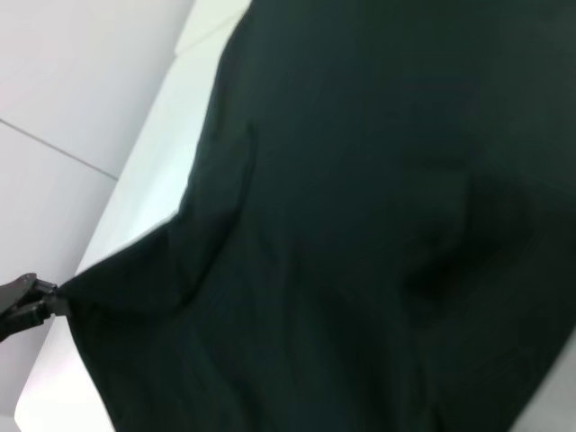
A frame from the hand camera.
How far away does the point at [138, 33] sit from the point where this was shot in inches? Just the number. 36.9
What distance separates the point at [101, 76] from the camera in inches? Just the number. 35.7
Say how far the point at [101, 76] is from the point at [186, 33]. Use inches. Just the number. 6.2
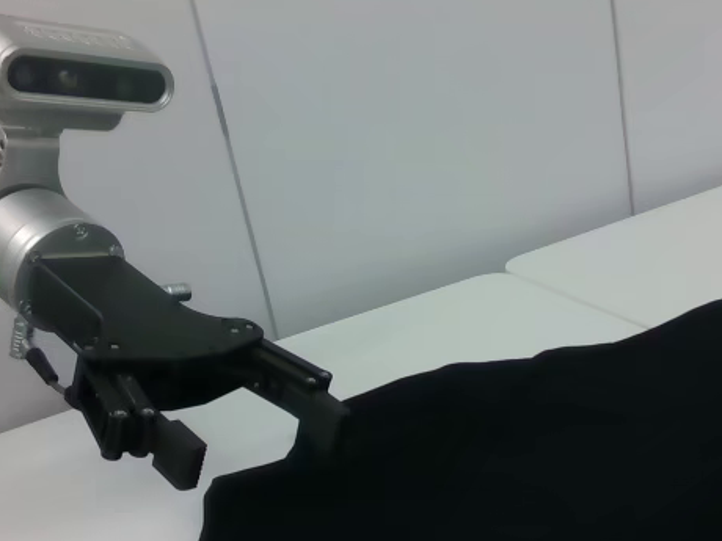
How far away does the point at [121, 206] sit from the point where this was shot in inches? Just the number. 33.2
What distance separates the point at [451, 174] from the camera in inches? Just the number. 36.5
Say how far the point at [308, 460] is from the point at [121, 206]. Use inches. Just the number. 13.8
